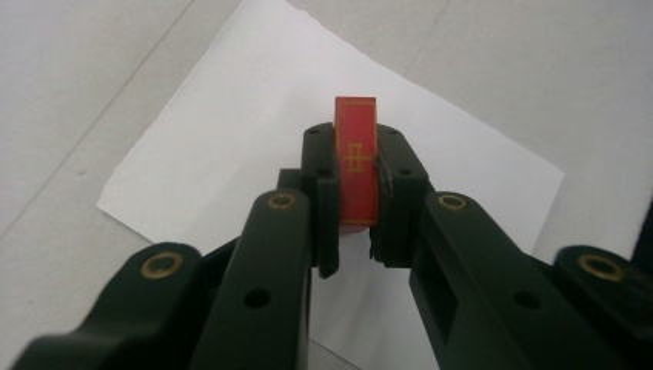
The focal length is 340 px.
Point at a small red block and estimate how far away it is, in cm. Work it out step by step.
Location: (356, 158)
Edges: (354, 97), (358, 226)
Size in the image = √((358 − 354)² + (226 − 97)²) = 129 px
Actual size ≈ 4.0 cm
Distance = focal length × actual size / size in the image = 340 × 4.0 / 129 = 10.5 cm
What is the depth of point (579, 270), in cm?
6.2
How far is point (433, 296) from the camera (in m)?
0.078
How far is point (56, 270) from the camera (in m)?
0.113
